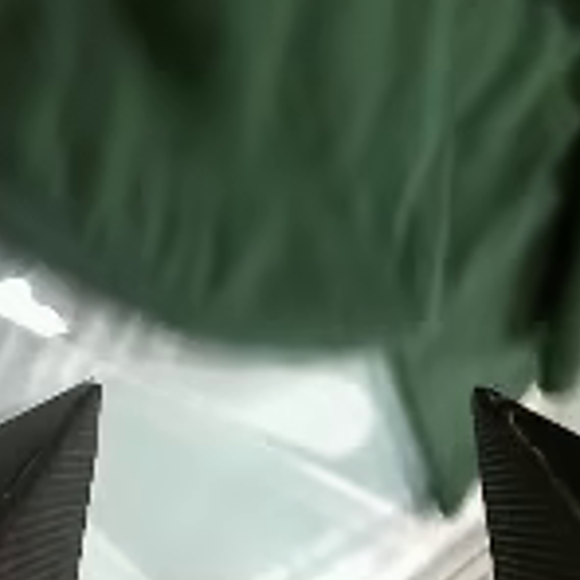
Q: Can you tell if the spot at pixel (x=531, y=272) is more than 70 centimetres away from the camera? Yes or no?
A: no
Q: Tell me the distance from the camera to the spot at pixel (x=362, y=429). A rough figure will do. Say it as you would aloud.
A: thirty-one centimetres
Q: Estimate the distance between the camera and the spot at pixel (x=413, y=550). A rough figure will do. Say it as you would aloud.
A: forty-one centimetres
Q: Report the depth difference of the spot at pixel (x=354, y=421) with respect to the spot at pixel (x=170, y=370). A rough figure will do. Say it as you would aloud.
A: nine centimetres
